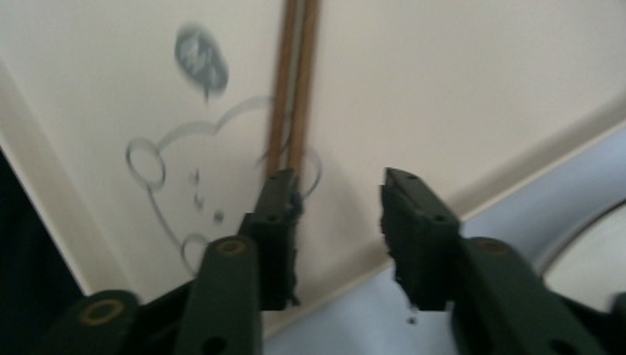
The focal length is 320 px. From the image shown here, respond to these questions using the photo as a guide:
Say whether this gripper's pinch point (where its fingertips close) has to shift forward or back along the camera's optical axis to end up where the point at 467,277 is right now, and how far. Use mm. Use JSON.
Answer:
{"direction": "back", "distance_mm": 45}

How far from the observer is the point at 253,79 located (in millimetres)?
142

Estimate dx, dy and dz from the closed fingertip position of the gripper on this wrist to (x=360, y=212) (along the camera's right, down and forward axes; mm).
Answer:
(13, 7, 29)

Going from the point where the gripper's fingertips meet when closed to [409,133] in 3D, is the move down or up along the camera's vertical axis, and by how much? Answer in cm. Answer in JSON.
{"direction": "up", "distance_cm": 2.8}

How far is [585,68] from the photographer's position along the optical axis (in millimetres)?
142

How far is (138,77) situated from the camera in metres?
0.142

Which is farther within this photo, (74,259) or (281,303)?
(74,259)

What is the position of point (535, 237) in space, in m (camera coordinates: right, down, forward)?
(0.100, 0.026, 0.142)

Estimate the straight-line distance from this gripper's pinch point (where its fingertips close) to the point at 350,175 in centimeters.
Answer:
3.2

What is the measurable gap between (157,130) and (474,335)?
138 millimetres

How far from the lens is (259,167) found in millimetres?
142

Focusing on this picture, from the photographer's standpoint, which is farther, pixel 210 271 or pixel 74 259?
pixel 74 259

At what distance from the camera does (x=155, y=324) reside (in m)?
0.063

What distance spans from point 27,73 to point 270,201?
140 mm

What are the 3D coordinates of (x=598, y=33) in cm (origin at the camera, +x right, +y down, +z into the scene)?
(12.8, -6.4, 14.2)

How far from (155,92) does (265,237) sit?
0.102 m

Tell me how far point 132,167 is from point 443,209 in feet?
0.423

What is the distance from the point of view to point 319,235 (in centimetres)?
14.2

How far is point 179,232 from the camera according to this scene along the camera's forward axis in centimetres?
14.2

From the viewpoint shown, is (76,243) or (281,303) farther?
(76,243)

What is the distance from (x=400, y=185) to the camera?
91 millimetres

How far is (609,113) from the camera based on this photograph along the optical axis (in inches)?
5.55

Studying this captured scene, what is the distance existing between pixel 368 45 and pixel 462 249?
10.3 cm

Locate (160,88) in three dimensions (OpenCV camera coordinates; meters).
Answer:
(-0.067, -0.040, 0.142)

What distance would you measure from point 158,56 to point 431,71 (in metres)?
0.122
